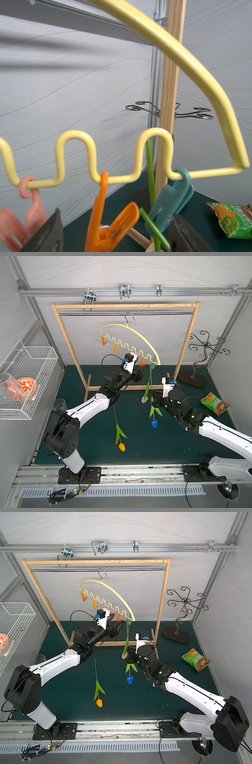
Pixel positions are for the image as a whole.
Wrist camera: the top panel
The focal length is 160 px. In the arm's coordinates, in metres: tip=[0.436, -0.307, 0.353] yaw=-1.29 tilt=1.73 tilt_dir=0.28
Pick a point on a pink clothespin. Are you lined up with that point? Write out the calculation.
Pink clothespin: pixel (8, 225)
Where the gripper would land if it went straight down: (117, 245)
Error right in the image ≈ -0.062 m
Error up in the image ≈ -0.005 m, after correcting for the viewing angle (in raw pixels, the point is above the landing spot)
Image right, in the arm's axes = (cos(yaw), sin(yaw)) = (cos(-1.29), sin(-1.29)) = (0.277, -0.961)
Image up, in the arm's axes = (-sin(yaw), cos(yaw)) = (0.961, 0.277)
Move = error right × image right + error up × image up = -0.062 × (0.277, -0.961) + (-0.005) × (0.961, 0.277) = (-0.022, 0.058) m
Target = tip + move = (0.436, -0.307) + (-0.022, 0.058) = (0.414, -0.249) m
Length of the move = √((-0.022)² + 0.058²) = 0.062 m
Lined up (within 0.02 m)? 0.062 ≥ 0.02, so no
